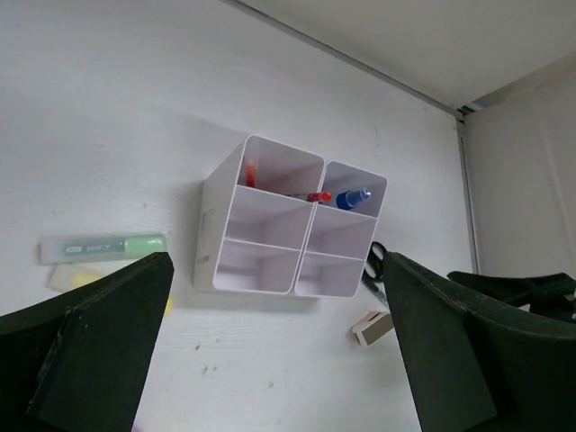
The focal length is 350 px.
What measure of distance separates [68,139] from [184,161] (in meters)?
0.12

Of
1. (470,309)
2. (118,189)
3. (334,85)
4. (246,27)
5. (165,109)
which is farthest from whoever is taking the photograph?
(334,85)

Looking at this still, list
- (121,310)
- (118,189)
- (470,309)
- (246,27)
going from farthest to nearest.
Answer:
(246,27), (118,189), (121,310), (470,309)

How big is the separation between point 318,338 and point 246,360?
0.364ft

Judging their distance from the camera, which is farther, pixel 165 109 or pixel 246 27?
pixel 246 27

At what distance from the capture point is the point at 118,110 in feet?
1.34

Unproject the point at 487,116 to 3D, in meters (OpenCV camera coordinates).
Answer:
(0.473, -0.252, 0.840)

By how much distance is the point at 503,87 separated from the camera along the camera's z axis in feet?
2.52

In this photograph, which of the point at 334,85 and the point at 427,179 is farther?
the point at 427,179

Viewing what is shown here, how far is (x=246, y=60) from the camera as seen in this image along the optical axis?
522 millimetres

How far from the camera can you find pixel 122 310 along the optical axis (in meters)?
0.11

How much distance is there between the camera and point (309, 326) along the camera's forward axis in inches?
19.09

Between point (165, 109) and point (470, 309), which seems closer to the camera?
point (470, 309)

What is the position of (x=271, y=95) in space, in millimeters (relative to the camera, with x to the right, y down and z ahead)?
(-29, -190, 533)

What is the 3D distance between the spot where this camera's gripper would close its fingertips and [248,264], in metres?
0.31

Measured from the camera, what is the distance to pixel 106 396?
9.7 centimetres

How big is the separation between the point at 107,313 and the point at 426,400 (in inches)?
3.80

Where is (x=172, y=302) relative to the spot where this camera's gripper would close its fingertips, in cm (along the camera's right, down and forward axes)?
(-12.7, 7.6, 24.6)

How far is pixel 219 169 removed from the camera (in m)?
0.40

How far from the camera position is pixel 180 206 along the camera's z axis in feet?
1.39

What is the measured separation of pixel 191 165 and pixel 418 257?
16.85 inches

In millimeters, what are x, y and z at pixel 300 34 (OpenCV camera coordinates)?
(16, -319, 599)

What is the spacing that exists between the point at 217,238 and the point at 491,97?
30.48 inches

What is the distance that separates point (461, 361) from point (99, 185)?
39.4cm

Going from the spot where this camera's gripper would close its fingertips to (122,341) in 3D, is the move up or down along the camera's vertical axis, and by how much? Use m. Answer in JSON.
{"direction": "down", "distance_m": 0.020}

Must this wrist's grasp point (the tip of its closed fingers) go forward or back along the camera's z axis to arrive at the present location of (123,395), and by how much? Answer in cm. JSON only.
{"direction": "back", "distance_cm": 4.2}

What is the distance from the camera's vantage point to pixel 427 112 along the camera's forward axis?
75.2 cm
